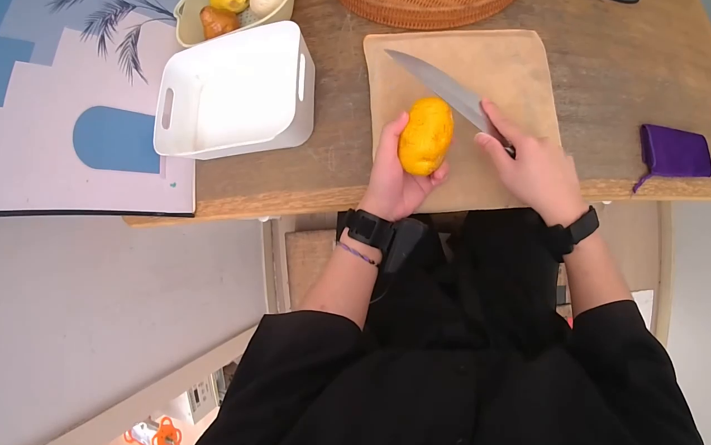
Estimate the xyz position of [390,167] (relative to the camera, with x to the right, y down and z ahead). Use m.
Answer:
(0.038, -0.062, 0.379)

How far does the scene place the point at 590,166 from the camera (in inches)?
16.51

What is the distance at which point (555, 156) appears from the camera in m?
0.325

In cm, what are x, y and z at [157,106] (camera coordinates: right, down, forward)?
(-31.5, -18.2, 45.2)

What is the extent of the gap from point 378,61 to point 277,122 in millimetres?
173

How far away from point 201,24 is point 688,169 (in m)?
0.853

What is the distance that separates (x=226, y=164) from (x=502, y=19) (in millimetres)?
503

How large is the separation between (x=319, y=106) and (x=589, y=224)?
40.2 centimetres

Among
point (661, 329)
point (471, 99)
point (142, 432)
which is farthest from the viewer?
point (661, 329)

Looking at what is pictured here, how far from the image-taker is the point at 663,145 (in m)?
0.362

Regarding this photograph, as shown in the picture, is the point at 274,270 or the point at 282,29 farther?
the point at 274,270

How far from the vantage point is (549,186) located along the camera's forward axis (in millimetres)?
318

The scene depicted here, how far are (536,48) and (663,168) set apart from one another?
276 mm

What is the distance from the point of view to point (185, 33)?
481mm

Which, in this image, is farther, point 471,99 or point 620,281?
point 471,99

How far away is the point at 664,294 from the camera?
1.011 meters

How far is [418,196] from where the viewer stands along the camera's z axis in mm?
423

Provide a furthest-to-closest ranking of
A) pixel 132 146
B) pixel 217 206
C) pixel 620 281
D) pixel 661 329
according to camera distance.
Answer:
pixel 661 329 → pixel 217 206 → pixel 132 146 → pixel 620 281

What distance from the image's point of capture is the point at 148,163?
0.466m

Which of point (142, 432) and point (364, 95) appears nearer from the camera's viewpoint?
point (364, 95)

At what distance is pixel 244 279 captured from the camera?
3.669 feet

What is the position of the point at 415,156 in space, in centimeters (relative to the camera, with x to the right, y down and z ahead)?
(6.4, -7.2, 36.6)

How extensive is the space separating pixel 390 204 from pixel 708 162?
55.3 centimetres
